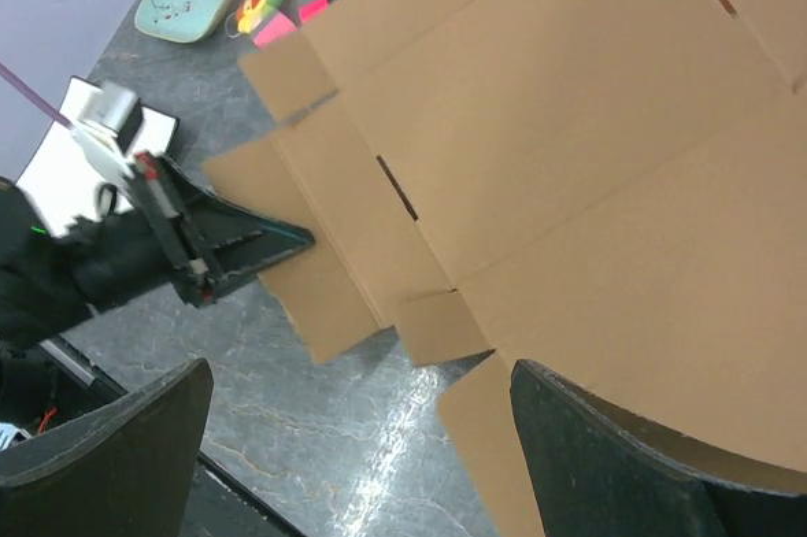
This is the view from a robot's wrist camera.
Toward the slit at pixel <382, 163>: must the box at pixel <537, 163> shift left or right in the frame?
(A) right (B) left
B
After a forward step of 200 mm, would the gripper's fingertips sit beyond the box at pixel <537, 163>?
(A) No (B) Yes
A
Along the gripper's pointing axis, does a displacement of 530 mm bring the fingertips beyond the plane level with the slit at pixel <382, 163>?
(A) Yes (B) No
A
